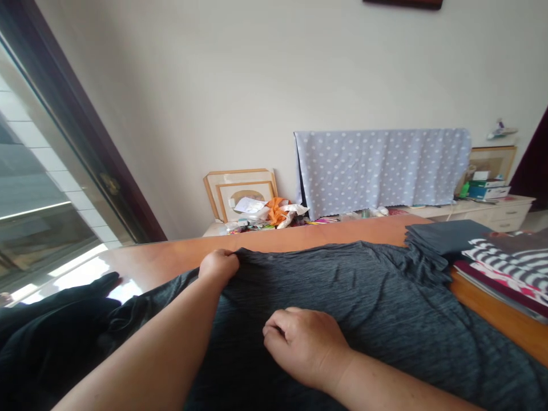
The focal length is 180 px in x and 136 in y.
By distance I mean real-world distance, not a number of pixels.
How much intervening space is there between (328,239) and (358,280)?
216mm

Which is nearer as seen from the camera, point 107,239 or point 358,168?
point 358,168

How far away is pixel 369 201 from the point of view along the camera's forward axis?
127.3 cm

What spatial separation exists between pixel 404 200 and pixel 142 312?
161.5 cm

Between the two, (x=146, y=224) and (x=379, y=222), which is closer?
(x=379, y=222)

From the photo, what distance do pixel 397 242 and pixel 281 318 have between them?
42.4 centimetres

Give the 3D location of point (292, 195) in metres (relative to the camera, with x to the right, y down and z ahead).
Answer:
(0.148, -0.094, 1.364)

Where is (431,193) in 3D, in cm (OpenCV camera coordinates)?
(129.8, -13.0, 130.2)

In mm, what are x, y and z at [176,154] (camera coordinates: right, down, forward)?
(-617, -438, 1344)

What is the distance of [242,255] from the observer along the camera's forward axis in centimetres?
51.5

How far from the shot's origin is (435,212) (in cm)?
122.4

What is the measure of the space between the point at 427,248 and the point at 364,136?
3.290 ft

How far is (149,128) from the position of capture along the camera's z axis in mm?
1271

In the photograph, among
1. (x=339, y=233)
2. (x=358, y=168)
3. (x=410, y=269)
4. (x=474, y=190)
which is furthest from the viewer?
(x=474, y=190)

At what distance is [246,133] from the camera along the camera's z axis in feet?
4.212

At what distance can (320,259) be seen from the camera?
18.15 inches

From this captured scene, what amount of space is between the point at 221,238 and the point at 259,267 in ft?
0.841

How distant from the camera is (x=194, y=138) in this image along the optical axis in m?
1.325

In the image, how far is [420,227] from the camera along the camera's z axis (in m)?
0.444

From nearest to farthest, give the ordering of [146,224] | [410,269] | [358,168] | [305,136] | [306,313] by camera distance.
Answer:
[306,313] < [410,269] < [305,136] < [358,168] < [146,224]

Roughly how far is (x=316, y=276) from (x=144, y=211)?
1247 millimetres

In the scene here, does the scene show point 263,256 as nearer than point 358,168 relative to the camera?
Yes

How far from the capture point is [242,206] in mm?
1397
